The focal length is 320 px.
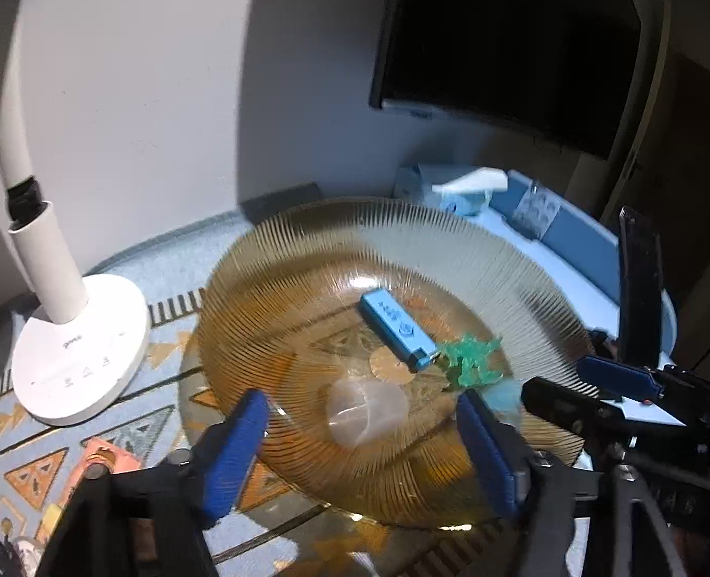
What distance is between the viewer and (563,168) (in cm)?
81.2

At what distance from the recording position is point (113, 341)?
0.194 meters

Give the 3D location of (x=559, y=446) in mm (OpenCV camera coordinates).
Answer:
(120, 90, 141)

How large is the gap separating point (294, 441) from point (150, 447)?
100 millimetres

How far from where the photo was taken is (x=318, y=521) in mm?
147

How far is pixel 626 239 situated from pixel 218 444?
13.67 inches

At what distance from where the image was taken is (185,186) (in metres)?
0.283

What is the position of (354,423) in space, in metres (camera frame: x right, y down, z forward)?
(0.000, 0.082, 0.182)

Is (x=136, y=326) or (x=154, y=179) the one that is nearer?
(x=136, y=326)

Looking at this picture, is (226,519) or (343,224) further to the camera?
(343,224)

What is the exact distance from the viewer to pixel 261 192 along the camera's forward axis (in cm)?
34.5

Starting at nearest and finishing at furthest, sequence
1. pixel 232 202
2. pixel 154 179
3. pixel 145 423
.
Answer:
pixel 145 423
pixel 154 179
pixel 232 202

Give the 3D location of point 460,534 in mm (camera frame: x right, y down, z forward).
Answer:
(65, 150, 146)

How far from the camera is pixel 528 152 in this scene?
0.632 m

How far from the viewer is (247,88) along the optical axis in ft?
0.840

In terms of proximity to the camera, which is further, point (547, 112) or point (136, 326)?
point (547, 112)

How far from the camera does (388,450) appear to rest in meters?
0.187

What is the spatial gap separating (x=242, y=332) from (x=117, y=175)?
208 mm

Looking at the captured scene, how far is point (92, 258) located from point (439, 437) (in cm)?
36.5

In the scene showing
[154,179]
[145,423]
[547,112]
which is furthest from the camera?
[547,112]

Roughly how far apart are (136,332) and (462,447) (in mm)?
256

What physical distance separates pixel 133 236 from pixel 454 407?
343mm

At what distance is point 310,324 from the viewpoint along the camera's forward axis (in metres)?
0.255
